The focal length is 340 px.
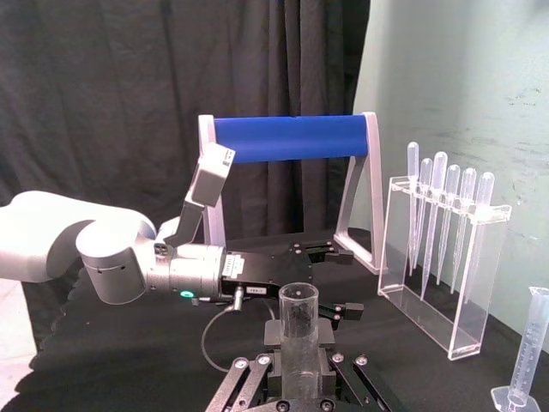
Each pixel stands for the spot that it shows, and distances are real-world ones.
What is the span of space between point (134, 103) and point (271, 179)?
1.669ft

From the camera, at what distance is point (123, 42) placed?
40.51 inches

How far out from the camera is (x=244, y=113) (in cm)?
111.3

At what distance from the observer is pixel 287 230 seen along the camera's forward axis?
1.124 meters

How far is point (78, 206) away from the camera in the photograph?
1.188 feet

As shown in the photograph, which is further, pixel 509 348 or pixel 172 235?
pixel 509 348

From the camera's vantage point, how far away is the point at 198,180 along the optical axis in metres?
0.281

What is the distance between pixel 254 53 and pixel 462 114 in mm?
622

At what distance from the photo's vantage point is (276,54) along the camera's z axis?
3.213 ft

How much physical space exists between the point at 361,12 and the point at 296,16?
0.272 metres

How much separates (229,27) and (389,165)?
2.293 feet

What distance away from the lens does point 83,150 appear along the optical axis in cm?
110.4

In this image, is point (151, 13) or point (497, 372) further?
point (151, 13)

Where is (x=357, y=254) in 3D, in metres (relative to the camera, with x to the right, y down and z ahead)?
(0.156, 0.085, 0.665)

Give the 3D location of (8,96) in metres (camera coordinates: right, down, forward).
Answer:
(-0.810, -0.345, 1.006)

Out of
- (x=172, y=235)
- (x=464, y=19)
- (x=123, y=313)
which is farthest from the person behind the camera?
(x=464, y=19)

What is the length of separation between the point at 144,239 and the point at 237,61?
0.883m

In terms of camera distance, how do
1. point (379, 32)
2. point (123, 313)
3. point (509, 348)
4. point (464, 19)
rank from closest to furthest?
1. point (509, 348)
2. point (123, 313)
3. point (464, 19)
4. point (379, 32)

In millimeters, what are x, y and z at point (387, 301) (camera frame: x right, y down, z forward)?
(170, 140, 524)

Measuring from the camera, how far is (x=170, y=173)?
1.173 meters

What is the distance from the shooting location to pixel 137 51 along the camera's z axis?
1043mm

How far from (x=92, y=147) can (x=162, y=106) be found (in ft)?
0.878

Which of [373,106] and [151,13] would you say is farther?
[373,106]
